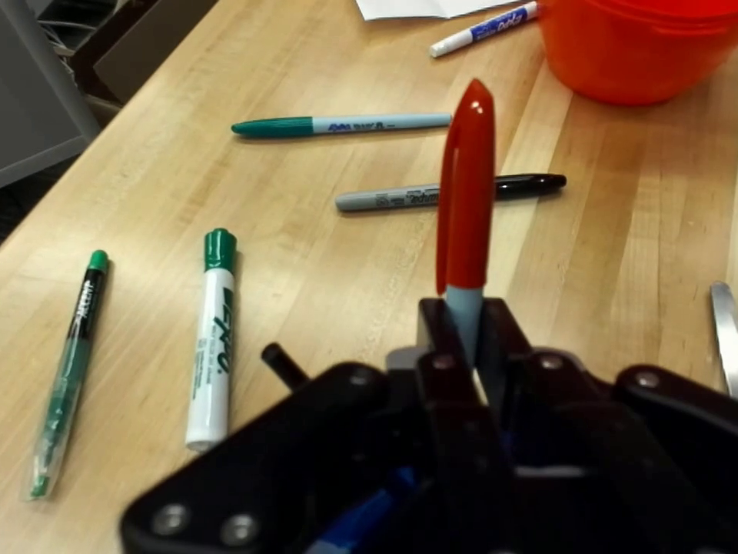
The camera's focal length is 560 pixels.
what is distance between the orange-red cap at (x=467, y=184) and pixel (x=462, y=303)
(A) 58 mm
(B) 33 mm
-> (B)
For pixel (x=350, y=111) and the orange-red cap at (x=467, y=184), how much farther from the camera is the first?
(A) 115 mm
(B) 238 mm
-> (B)
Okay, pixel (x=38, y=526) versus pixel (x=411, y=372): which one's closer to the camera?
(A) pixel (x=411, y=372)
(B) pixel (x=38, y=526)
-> (A)
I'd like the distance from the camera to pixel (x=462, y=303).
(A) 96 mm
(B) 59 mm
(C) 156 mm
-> (C)
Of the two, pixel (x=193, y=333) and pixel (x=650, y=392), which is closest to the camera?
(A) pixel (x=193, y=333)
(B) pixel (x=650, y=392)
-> (B)
